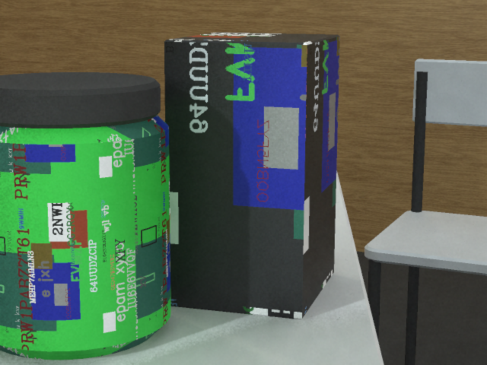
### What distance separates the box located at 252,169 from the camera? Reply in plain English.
Approximately 42.3 centimeters.

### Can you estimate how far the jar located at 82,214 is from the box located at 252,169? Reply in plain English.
It comes to 8.8 centimeters.

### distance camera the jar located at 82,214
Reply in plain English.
That's 36.7 centimeters.

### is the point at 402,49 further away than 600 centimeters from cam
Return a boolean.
false

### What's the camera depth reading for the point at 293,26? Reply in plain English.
Around 371.0 centimeters.

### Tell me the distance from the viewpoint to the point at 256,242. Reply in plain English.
It's 42.9 centimeters away.

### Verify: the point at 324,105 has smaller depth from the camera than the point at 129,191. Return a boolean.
false

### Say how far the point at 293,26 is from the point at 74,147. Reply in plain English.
About 341.0 centimeters.

